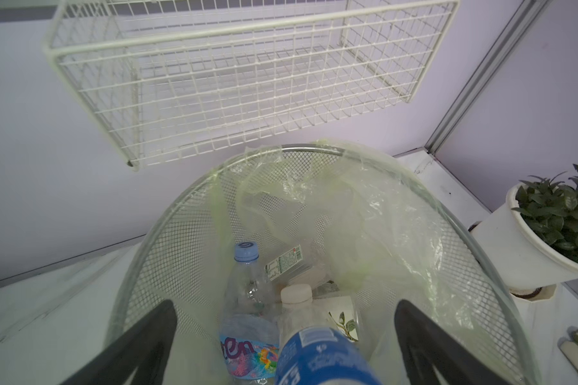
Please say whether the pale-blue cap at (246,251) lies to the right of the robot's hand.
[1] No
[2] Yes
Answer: [1]
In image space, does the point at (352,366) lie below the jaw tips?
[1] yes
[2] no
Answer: [1]
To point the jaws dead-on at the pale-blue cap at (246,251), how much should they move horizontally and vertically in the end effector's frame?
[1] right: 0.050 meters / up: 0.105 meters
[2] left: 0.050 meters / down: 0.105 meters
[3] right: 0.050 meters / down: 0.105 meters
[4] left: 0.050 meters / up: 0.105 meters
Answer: [2]
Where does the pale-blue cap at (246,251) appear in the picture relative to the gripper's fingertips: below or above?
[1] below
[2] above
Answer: [2]
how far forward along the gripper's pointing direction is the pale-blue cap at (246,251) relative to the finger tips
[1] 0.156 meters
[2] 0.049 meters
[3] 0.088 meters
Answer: [1]
